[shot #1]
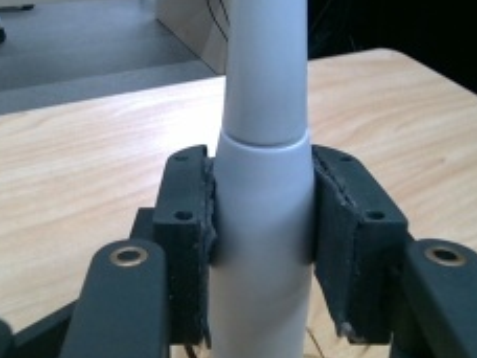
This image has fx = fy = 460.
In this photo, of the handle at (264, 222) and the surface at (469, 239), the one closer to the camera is the handle at (264, 222).
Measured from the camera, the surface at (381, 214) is 80 mm away.
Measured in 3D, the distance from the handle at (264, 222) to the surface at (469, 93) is 472 mm.
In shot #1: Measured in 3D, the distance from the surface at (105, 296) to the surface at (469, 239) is 306 mm.
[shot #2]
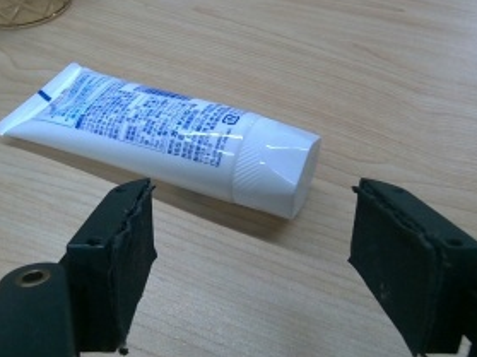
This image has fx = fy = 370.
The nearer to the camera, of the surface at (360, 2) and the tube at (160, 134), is the tube at (160, 134).
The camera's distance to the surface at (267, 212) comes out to 152 mm.
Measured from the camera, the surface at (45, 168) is 179 mm away.
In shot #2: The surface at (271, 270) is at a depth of 152 mm.
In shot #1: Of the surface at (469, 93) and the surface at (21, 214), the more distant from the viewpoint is the surface at (469, 93).
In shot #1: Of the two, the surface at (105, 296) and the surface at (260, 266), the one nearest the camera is the surface at (105, 296).
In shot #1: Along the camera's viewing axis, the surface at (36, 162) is 305 mm out.
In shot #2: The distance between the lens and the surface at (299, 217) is 167 mm.
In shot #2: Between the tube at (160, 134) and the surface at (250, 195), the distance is 45 mm.
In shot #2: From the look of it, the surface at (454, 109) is 212 mm from the camera.
